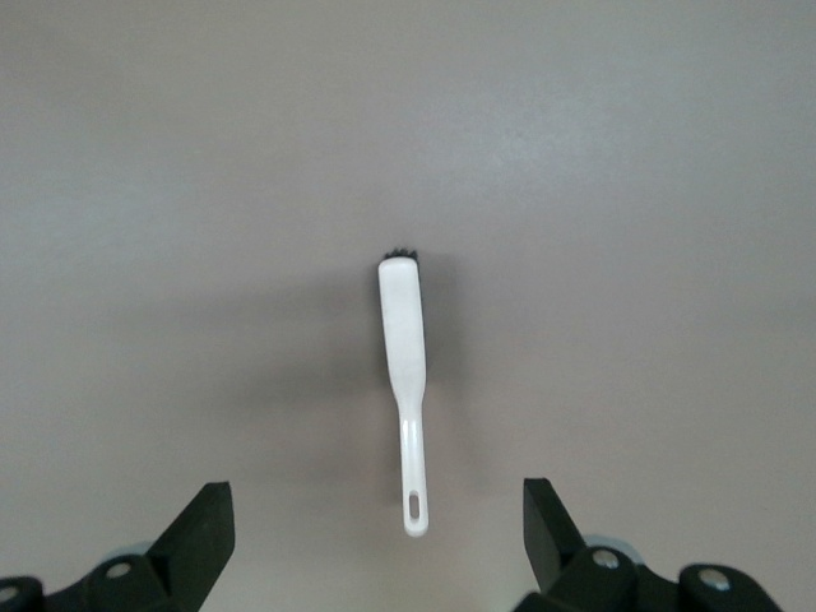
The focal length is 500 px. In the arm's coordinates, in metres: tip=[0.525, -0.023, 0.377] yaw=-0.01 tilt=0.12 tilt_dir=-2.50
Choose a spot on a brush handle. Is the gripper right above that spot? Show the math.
Brush handle: at (412, 446)
Going straight down, the gripper lands at: (430, 298)
Gap right in the picture ≈ -0.017 m
Gap up in the picture ≈ -0.145 m
Picture right, in the arm's axes = (cos(yaw), sin(yaw)) = (cos(-0.01), sin(-0.01)) = (1.000, -0.010)
Picture up, in the arm's axes = (-sin(yaw), cos(yaw)) = (0.010, 1.000)
Move = gap right · picture right + gap up · picture up = -0.017 · (1.000, -0.010) + (-0.145) · (0.010, 1.000) = (-0.018, -0.145) m
Target = tip + move = (0.525, -0.023) + (-0.018, -0.145) = (0.507, -0.168) m
Distance to move = √((-0.018)² + (-0.145)²) = 0.146 m
Lined up (within 0.02 m)? 0.146 ≥ 0.02, so no
